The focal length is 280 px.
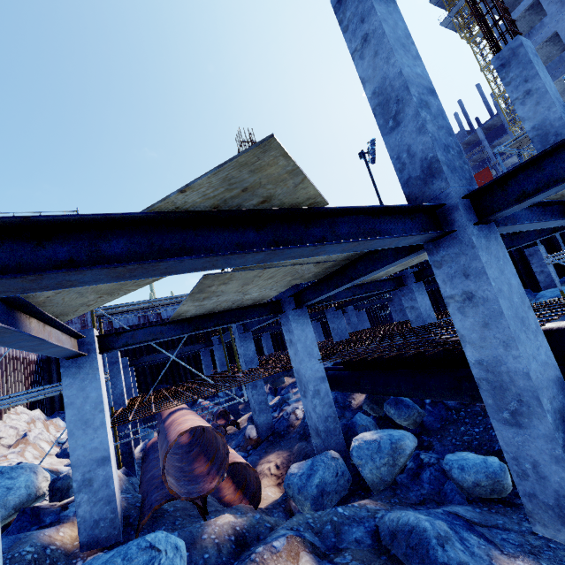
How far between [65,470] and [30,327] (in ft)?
41.1

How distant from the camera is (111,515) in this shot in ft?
16.6

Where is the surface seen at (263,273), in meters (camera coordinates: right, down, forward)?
(-0.30, -0.15, 4.54)

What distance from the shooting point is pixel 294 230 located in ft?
8.64

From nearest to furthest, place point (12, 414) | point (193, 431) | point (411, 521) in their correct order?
point (411, 521) < point (193, 431) < point (12, 414)

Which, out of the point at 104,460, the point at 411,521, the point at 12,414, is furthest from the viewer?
the point at 12,414

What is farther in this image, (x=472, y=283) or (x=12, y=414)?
(x=12, y=414)

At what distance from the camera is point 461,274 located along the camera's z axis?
3468mm

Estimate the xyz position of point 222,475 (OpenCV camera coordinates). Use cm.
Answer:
(-121, 387, 568)

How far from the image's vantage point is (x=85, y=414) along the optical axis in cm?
531

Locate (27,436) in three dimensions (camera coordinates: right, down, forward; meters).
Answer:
(-12.12, 7.31, 13.44)

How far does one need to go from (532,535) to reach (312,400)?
14.1 feet

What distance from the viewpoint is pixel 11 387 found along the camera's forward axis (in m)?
15.6

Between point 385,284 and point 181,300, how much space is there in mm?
7430

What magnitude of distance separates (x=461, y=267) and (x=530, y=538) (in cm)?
375

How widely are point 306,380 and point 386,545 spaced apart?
12.3 ft

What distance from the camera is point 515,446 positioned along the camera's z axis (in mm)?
3229

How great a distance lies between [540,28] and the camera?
2654cm

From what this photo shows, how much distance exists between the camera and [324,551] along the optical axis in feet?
12.7

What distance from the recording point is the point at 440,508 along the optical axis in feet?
15.3

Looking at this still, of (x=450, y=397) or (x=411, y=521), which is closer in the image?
(x=411, y=521)

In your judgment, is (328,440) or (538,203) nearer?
(538,203)

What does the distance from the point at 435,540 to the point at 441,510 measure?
109 centimetres
